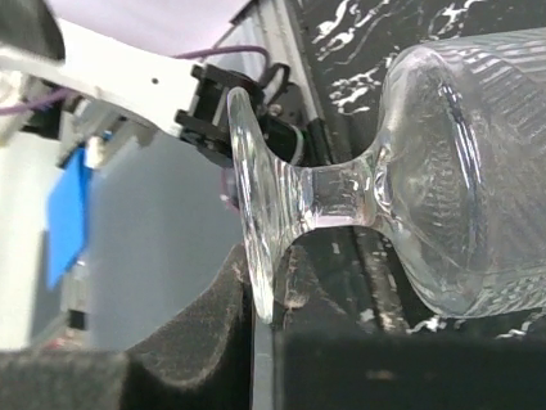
viewer distance to the spot at (337, 22):
651mm.
viewer distance to the spot at (77, 366):
33mm.
viewer distance to the spot at (369, 285):
492mm.
viewer distance to the spot at (136, 273):
810mm.
viewer distance to the spot at (1, 330):
2267mm.
viewer distance to the spot at (96, 72):
503mm.
true distance the spot at (136, 273) to the spot at (96, 72):
377mm.
